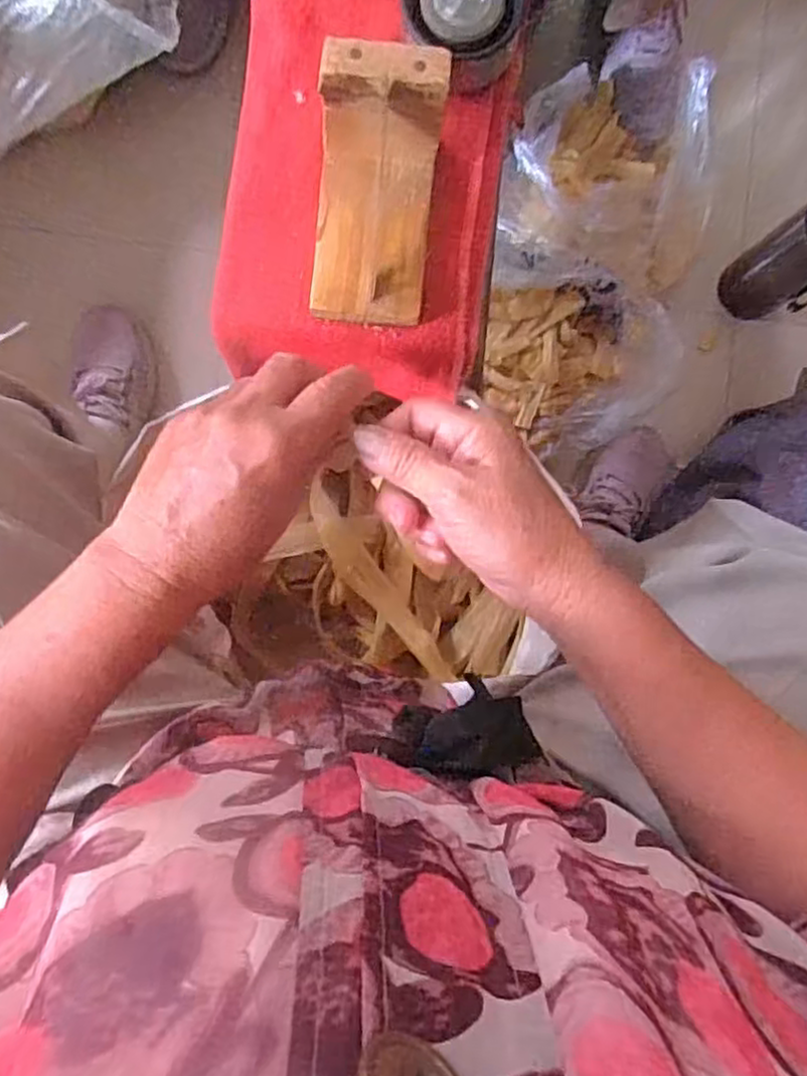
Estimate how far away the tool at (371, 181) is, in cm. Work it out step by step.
Opposite edges: (388, 42), (362, 323)
Real span parallel to the image plane ≈ 14.0 cm
Span in the image = √((388 - 362)² + (323 - 42)²) = 282 px
Focal length ≈ 720 px
Distance from the camera = focal length × real span / span in the image = 720 × 14.0 / 282 = 35.7 cm
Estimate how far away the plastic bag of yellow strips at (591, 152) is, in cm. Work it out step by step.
Opposite edges: (663, 10), (663, 292)
Real span parallel to the image plane ≈ 29.5 cm
Span in the image = 292 - 10 = 282 px
Distance from the camera = focal length × real span / span in the image = 720 × 29.5 / 282 = 75.3 cm
